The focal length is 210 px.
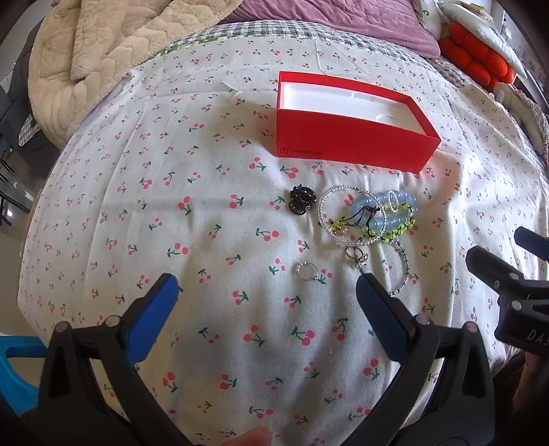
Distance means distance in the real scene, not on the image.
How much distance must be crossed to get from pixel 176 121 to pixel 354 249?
0.253 metres

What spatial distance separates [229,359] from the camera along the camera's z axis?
0.402 ft

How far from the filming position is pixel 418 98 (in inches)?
10.62

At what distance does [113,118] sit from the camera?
27.0cm

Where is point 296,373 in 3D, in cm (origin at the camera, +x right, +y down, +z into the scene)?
(2.2, 11.2, 12.0)

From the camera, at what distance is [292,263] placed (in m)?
0.159

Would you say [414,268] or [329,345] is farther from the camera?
[414,268]

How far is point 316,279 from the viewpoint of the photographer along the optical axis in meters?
0.153

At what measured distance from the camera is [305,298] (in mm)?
146

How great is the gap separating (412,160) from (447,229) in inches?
3.34

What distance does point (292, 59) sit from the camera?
315 millimetres

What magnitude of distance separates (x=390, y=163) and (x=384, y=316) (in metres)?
0.180

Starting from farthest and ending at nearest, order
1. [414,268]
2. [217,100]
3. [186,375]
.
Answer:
[217,100] → [414,268] → [186,375]

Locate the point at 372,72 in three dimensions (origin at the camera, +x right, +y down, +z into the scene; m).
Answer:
(0.215, -0.291, 0.314)

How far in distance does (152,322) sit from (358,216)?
0.174 meters

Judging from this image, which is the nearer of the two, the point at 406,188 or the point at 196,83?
the point at 406,188

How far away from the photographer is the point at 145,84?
1.059ft

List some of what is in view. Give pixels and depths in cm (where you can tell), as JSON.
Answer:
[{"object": "thin silver ring", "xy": [305, 269]}, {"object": "white inner tray", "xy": [337, 104], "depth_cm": 20.2}, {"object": "beige quilted blanket", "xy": [89, 47]}]
